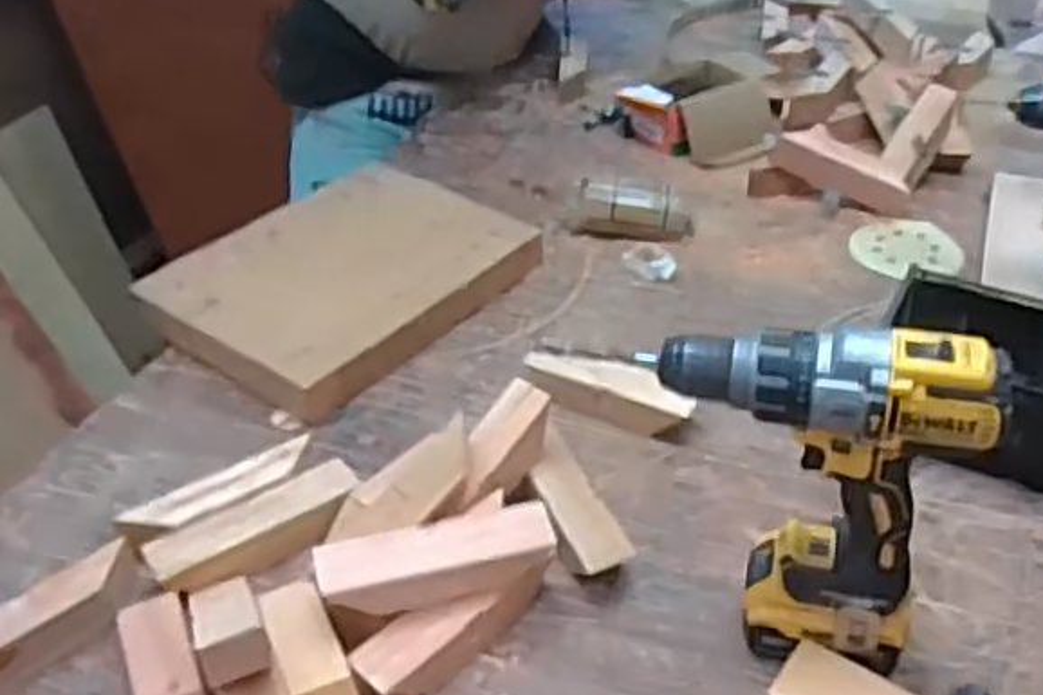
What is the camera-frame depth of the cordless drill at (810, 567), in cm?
72.3
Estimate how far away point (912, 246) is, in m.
1.227
